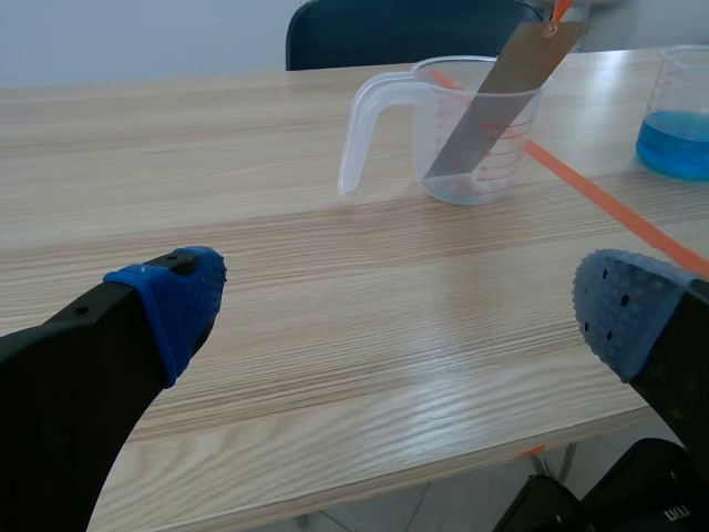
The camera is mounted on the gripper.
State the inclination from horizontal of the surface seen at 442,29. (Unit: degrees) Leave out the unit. 52
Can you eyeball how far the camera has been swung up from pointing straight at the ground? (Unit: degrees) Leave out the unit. 52
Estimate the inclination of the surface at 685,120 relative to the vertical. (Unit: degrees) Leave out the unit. 0
